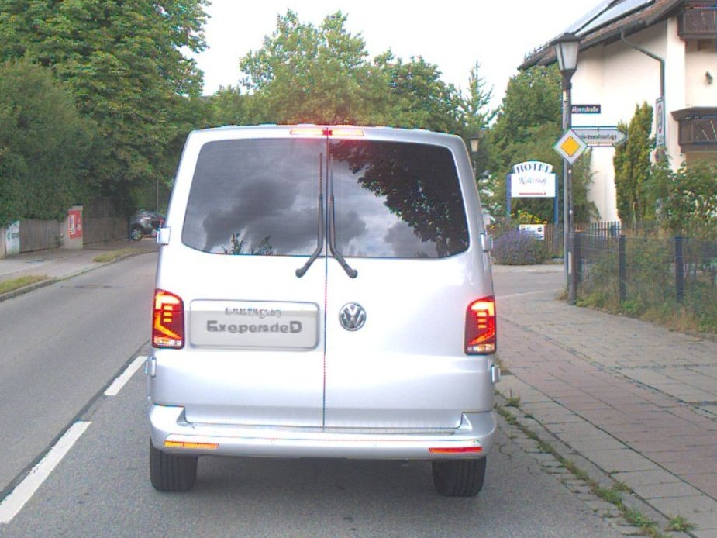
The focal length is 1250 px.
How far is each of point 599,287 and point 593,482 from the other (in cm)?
1242

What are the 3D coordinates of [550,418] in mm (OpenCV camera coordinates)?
(1460, 1083, 9738)

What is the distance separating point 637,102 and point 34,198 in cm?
1998

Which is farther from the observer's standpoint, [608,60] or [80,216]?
[80,216]

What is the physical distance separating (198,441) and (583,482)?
2.59 metres

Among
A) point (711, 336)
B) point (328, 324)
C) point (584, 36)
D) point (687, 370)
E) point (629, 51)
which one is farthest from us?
point (584, 36)

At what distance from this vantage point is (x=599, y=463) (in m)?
8.02

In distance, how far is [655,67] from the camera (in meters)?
39.6

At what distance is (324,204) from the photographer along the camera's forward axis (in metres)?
6.24

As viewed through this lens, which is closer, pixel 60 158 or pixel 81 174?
pixel 60 158

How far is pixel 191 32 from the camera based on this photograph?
55995 millimetres

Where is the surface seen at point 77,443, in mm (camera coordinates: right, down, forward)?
(-1886, 1116, 8329)

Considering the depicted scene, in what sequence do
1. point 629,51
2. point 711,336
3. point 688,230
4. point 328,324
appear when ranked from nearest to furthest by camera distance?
point 328,324
point 711,336
point 688,230
point 629,51

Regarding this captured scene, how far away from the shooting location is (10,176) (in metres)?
36.7

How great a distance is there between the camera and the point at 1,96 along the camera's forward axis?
35.4 meters

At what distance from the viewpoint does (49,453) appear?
7970 millimetres

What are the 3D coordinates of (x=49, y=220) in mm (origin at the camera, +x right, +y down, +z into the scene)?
(-10944, -1632, 43664)

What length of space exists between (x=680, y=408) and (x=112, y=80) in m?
40.6

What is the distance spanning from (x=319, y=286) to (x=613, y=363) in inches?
290

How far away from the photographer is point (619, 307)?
60.5 feet

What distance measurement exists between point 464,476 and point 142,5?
45.7m

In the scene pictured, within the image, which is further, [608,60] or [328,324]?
[608,60]

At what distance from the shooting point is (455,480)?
6228mm
